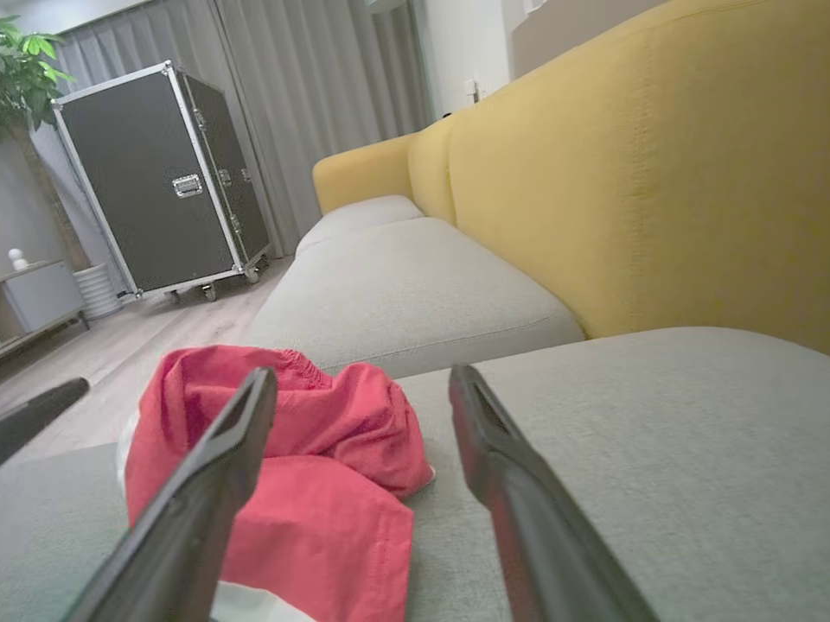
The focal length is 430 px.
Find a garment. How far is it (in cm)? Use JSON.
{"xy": [323, 525], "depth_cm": 21.1}
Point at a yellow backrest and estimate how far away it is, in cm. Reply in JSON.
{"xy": [661, 169], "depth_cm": 46.1}
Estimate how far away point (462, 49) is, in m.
2.046
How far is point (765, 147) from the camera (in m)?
0.436
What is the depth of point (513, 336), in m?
0.580
